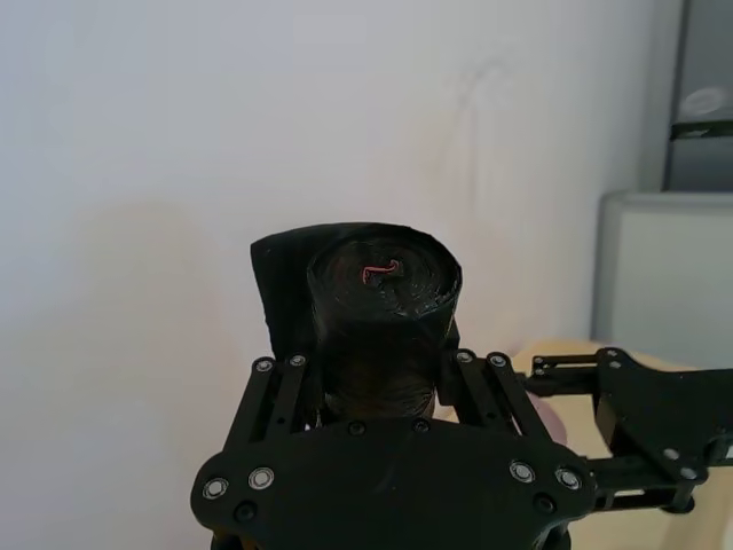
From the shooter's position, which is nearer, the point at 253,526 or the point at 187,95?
the point at 253,526

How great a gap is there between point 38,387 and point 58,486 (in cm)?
5.7

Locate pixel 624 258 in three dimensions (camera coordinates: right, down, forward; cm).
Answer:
(47.5, -3.4, 82.0)

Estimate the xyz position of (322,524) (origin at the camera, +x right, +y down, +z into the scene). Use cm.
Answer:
(-0.9, 5.1, 9.3)

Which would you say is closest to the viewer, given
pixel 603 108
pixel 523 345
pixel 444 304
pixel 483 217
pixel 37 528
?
pixel 444 304

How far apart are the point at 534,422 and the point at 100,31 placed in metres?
0.27

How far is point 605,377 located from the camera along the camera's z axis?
0.24 meters

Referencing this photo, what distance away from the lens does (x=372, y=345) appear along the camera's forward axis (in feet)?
0.48

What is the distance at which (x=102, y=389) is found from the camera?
248 millimetres

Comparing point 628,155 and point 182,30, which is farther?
point 628,155

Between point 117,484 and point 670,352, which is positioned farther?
point 670,352

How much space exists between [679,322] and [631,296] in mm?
87

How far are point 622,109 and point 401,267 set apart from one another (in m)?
0.87

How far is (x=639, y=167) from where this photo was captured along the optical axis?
94.4cm

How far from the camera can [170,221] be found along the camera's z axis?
0.27 meters

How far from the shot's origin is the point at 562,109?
0.66 m

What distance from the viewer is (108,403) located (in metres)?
0.25

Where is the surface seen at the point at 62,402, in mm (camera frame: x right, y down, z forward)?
(-159, 66, 234)

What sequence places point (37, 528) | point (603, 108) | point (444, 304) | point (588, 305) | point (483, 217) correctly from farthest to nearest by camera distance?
point (588, 305), point (603, 108), point (483, 217), point (37, 528), point (444, 304)

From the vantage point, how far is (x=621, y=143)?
33.41 inches

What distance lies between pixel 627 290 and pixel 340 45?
28.73 inches

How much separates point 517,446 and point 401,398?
0.05 metres

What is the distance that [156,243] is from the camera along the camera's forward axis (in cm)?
26.5
